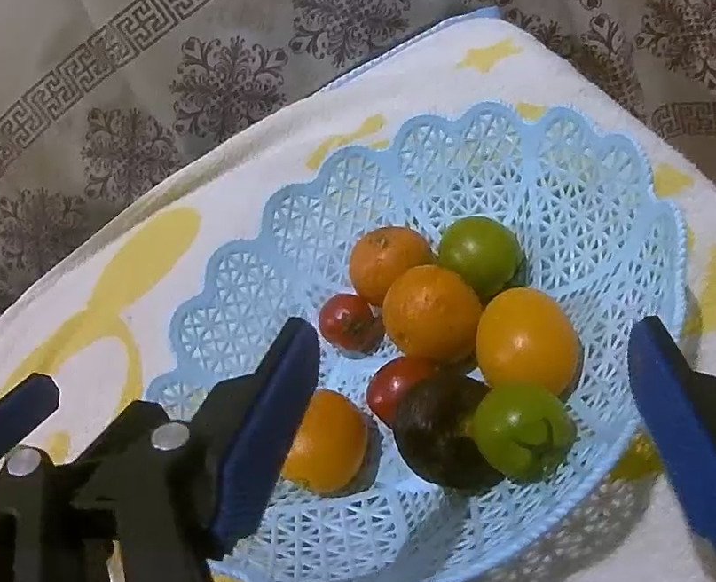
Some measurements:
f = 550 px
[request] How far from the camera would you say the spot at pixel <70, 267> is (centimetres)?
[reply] 58.1 cm
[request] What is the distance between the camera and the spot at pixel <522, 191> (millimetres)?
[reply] 229 mm
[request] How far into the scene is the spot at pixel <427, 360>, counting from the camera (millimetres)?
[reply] 200 mm
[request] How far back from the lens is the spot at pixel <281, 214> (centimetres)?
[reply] 27.6 cm
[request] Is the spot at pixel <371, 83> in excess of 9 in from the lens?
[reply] yes
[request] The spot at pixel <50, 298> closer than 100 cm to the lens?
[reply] yes
